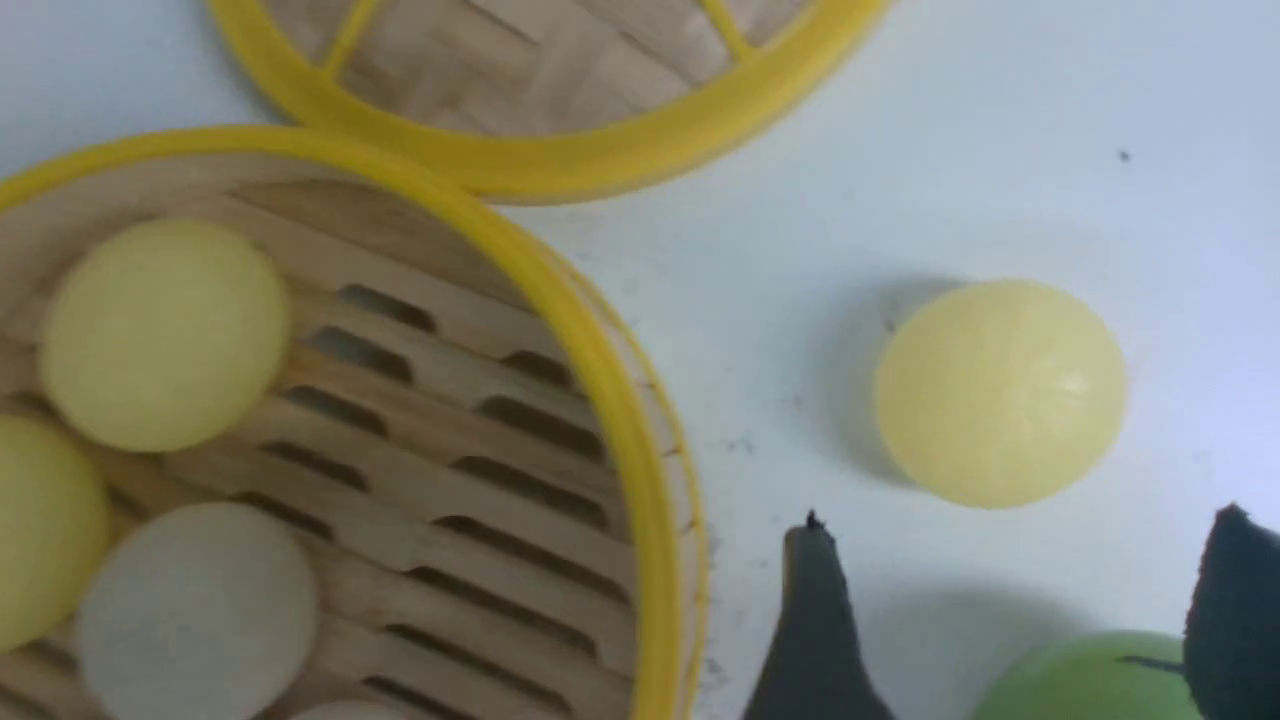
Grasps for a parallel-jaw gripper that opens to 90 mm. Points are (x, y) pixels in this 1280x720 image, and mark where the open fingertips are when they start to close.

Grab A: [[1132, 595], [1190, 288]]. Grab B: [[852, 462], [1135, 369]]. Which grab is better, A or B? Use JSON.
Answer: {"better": "B", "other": "misses"}

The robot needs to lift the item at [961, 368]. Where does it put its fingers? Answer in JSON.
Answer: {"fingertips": [[923, 265], [1045, 539]]}

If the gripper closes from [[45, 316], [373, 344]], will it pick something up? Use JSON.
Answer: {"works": true}

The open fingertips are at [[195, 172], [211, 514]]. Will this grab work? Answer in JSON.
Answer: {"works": false, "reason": "blocked"}

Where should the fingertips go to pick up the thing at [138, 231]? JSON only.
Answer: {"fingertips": [[61, 430], [363, 334]]}

